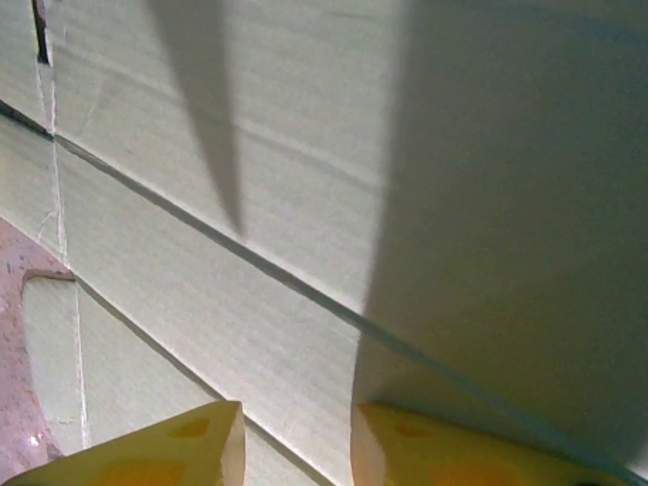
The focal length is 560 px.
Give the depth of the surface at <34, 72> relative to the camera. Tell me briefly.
Roughly 4.9 inches from the viewpoint.

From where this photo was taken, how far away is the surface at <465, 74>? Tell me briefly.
Somewhere near 2.5 inches.

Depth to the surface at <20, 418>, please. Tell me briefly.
Close to 9.1 inches.

